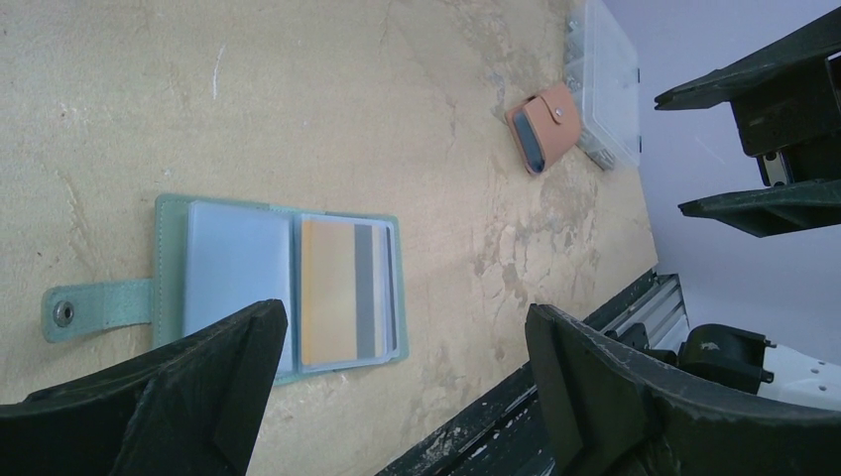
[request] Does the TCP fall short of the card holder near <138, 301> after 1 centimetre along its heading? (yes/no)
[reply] yes
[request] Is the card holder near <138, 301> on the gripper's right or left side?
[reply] Looks like left.
